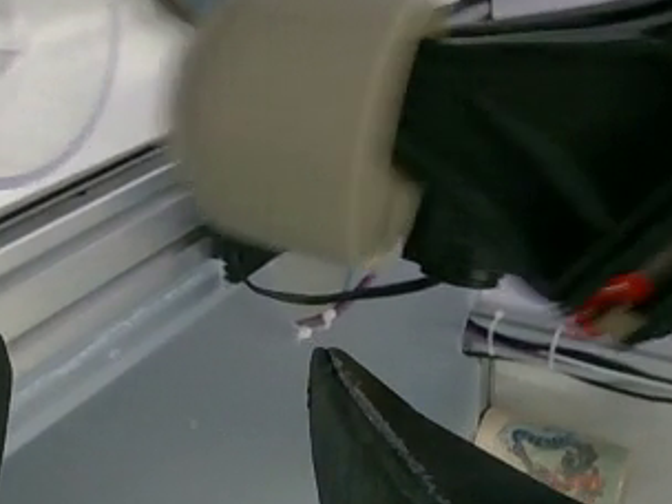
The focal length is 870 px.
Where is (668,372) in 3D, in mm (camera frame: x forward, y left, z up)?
(775, -274, -101)

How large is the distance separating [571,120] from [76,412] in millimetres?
267

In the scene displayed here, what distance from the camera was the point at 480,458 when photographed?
98mm

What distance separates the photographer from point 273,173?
18.9 centimetres

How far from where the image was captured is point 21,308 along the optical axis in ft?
1.14

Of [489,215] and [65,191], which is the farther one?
[65,191]

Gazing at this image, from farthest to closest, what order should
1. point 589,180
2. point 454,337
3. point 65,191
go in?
1. point 454,337
2. point 65,191
3. point 589,180

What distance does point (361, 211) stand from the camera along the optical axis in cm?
19.1

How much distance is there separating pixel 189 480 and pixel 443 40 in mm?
334

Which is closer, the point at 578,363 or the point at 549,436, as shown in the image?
the point at 578,363

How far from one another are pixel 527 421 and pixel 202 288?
0.55m

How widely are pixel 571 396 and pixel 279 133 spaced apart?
29.39 inches

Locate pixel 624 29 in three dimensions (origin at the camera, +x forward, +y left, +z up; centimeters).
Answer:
(20.3, -6.2, 4.9)

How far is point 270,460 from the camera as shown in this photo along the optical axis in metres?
0.55

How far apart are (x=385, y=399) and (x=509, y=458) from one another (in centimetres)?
82.8

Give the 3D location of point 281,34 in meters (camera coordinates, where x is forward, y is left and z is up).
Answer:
(0.188, 0.012, 0.047)

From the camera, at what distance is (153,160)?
406mm

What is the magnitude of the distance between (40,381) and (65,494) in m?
0.06

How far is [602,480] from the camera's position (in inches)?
34.62

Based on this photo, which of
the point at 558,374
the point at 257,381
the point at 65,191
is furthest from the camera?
the point at 558,374

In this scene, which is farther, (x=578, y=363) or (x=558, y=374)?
(x=558, y=374)

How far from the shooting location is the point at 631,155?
0.688ft

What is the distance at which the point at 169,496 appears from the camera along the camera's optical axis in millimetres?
461
